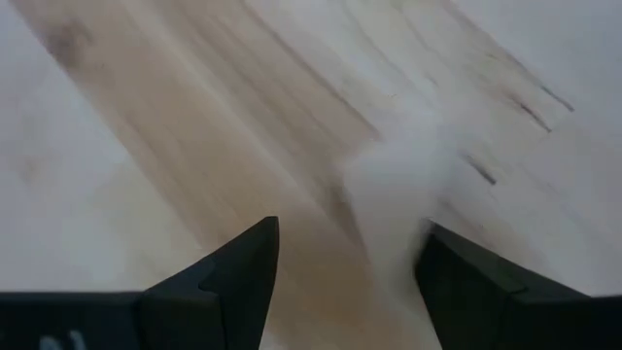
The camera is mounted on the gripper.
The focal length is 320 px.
Less than 20 centimetres from the camera: is that where the surface at (81, 85) is? Return a boolean. True
In this picture, how far from the camera is the surface at (329, 79)? Roughly is fine. Write numbers in words. Twelve centimetres.
How far does the surface at (342, 52) lie from the point of view of this shot? Roughly is fine. Write numbers in words. Twelve centimetres.
At what distance from the camera does the surface at (257, 227) appear? Roughly is fine. Write numbers in words. Nine centimetres.
